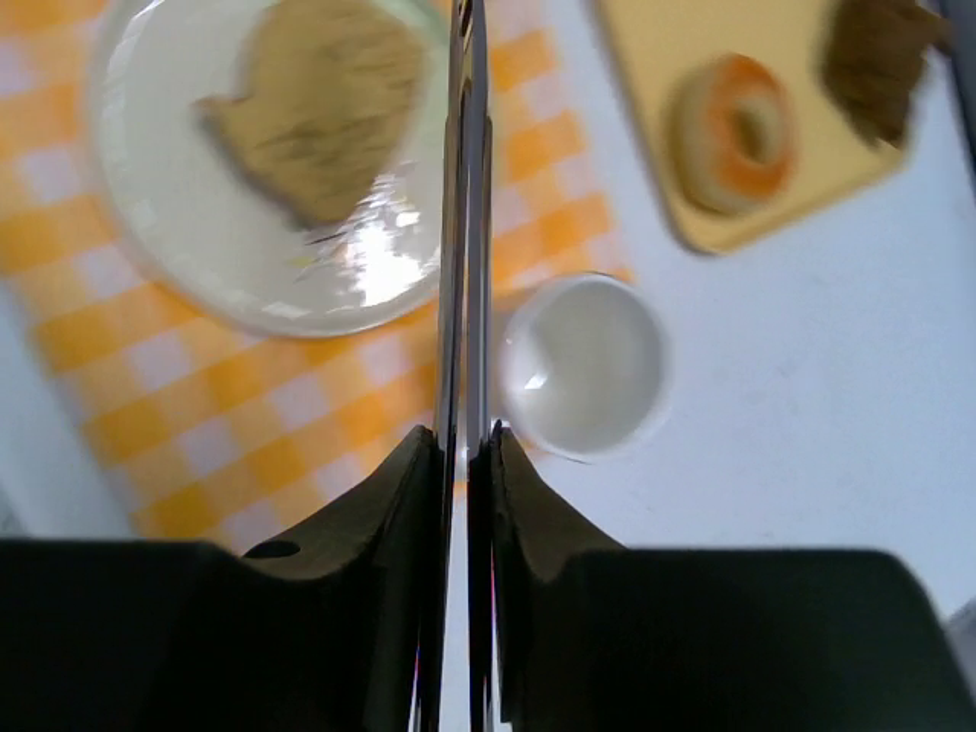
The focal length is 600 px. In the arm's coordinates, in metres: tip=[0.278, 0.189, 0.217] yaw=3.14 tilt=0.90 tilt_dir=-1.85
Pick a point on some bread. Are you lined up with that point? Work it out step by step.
Bread: at (313, 133)
Spot straight below the gripper: (365, 392)
Error right in the picture ≈ -0.029 m
Error up in the picture ≈ 0.131 m
Picture right, in the arm's axes = (cos(yaw), sin(yaw)) = (cos(3.14), sin(3.14)) = (-1.000, 0.002)
Picture up, in the arm's axes = (-sin(yaw), cos(yaw)) = (-0.002, -1.000)
Move = error right · picture right + error up · picture up = -0.029 · (-1.000, 0.002) + 0.131 · (-0.002, -1.000) = (0.029, -0.131) m
Target = tip + move = (0.278, 0.189) + (0.029, -0.131) = (0.307, 0.058) m
Distance to move = √(0.029² + (-0.131)²) = 0.134 m
Lined up (within 0.02 m)? 0.134 ≥ 0.02, so no
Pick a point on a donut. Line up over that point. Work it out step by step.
Donut: at (734, 121)
Spot straight below the gripper: (365, 392)
Error right in the picture ≈ 0.220 m
Error up in the picture ≈ 0.166 m
Picture right, in the arm's axes = (cos(yaw), sin(yaw)) = (cos(3.14), sin(3.14)) = (-1.000, 0.002)
Picture up, in the arm's axes = (-sin(yaw), cos(yaw)) = (-0.002, -1.000)
Move = error right · picture right + error up · picture up = 0.220 · (-1.000, 0.002) + 0.166 · (-0.002, -1.000) = (-0.220, -0.166) m
Target = tip + move = (0.278, 0.189) + (-0.220, -0.166) = (0.058, 0.023) m
Distance to move = √((-0.220)² + (-0.166)²) = 0.276 m
Lined up already (within 0.02 m)? 0.276 ≥ 0.02, so no
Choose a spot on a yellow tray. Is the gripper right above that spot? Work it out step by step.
Yellow tray: at (662, 38)
Spot straight below the gripper: (365, 392)
Error right in the picture ≈ 0.190 m
Error up in the picture ≈ 0.227 m
Picture right, in the arm's axes = (cos(yaw), sin(yaw)) = (cos(3.14), sin(3.14)) = (-1.000, 0.002)
Picture up, in the arm's axes = (-sin(yaw), cos(yaw)) = (-0.002, -1.000)
Move = error right · picture right + error up · picture up = 0.190 · (-1.000, 0.002) + 0.227 · (-0.002, -1.000) = (-0.190, -0.227) m
Target = tip + move = (0.278, 0.189) + (-0.190, -0.227) = (0.088, -0.038) m
Distance to move = √((-0.190)² + (-0.227)²) = 0.296 m
Lined up (within 0.02 m)? 0.296 ≥ 0.02, so no
